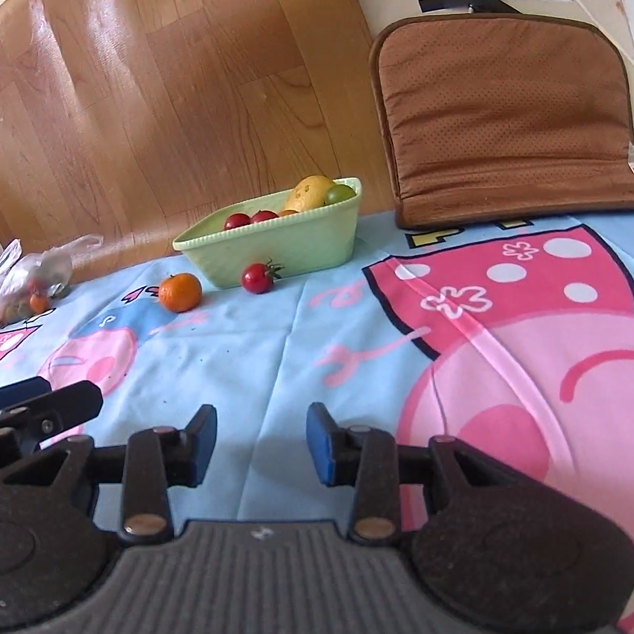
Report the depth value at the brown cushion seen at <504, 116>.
34.9 cm.
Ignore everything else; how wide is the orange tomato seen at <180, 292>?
3.7 cm.
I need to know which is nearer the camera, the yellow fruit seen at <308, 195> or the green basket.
The green basket.
